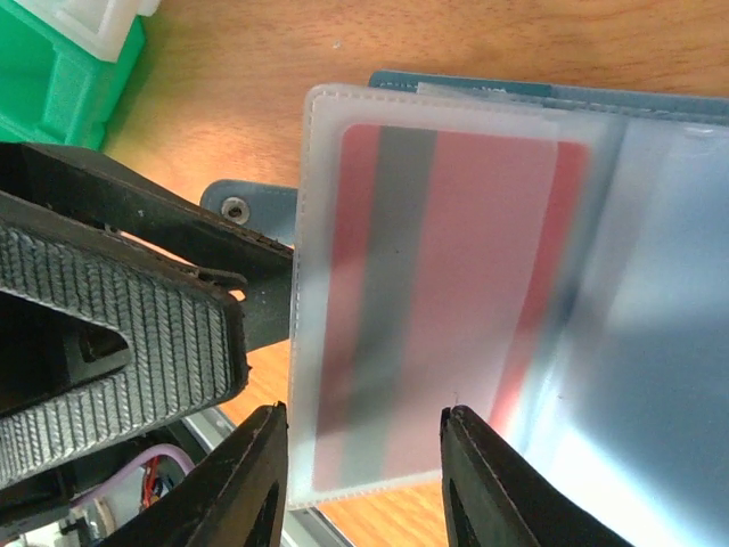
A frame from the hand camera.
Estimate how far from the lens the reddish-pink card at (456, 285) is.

~92 millimeters

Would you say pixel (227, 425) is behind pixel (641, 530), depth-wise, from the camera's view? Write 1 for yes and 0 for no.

1

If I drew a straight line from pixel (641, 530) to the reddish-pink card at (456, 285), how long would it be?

~75 millimeters

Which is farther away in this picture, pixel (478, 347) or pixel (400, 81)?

Pixel (400, 81)

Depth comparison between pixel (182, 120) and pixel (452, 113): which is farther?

Pixel (182, 120)

